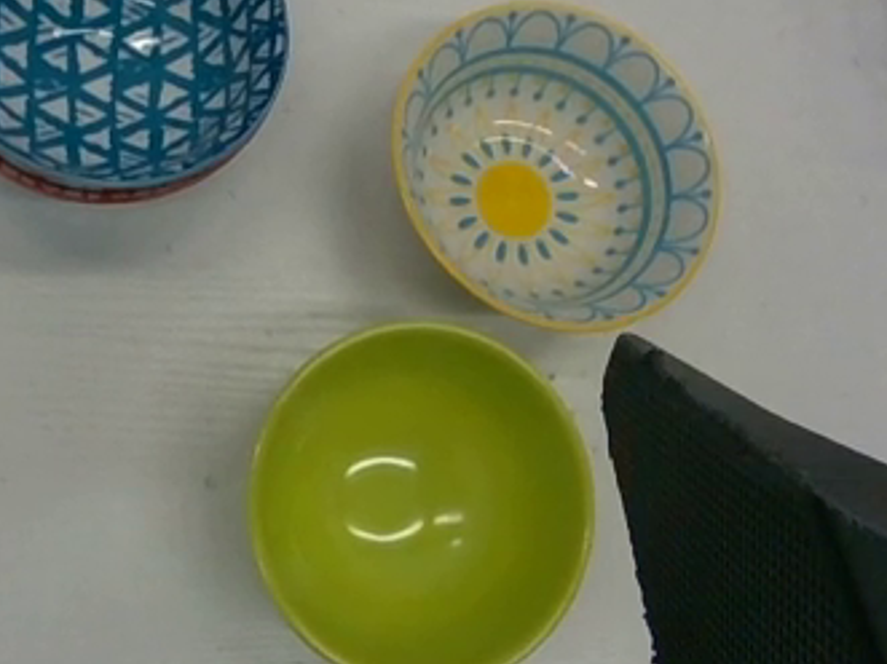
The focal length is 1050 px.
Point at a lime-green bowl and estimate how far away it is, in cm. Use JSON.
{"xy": [419, 477], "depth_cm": 36.3}
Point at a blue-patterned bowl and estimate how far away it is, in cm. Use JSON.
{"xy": [97, 14], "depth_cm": 37.6}
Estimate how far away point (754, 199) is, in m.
0.440
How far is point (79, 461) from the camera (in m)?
0.358
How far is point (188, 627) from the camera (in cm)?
35.2
